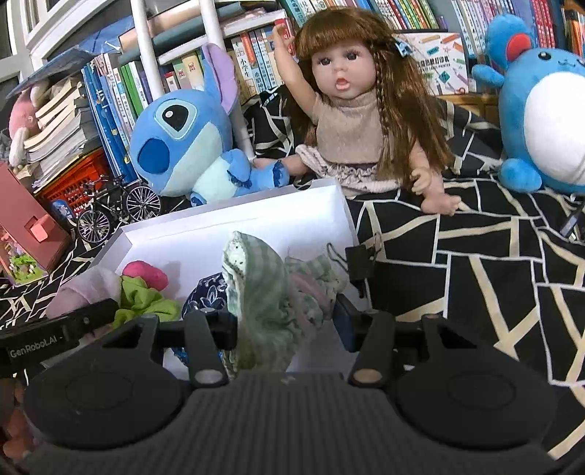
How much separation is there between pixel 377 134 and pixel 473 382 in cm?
27.1

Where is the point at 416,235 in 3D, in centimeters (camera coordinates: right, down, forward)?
(11.6, 0.2, 23.1)

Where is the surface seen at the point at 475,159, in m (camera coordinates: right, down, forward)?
(0.235, -0.094, 0.278)

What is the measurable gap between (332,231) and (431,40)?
31.3 cm

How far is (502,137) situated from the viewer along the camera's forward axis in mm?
250

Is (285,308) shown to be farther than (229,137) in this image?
No

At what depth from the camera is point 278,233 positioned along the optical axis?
0.273 meters

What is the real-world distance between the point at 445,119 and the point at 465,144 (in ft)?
0.154

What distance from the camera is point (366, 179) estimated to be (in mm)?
294

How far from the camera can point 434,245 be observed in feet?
0.706

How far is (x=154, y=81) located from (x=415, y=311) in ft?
1.398

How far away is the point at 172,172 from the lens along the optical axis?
0.284 m

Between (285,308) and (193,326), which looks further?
(285,308)

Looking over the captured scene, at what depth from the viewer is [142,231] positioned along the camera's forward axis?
324mm

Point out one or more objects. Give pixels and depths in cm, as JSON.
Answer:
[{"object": "black binder clip", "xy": [359, 263], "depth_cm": 17.6}, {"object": "green cloth", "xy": [141, 301], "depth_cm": 18.9}]

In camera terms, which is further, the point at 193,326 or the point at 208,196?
the point at 208,196

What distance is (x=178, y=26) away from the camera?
292 mm

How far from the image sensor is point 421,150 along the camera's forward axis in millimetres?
250
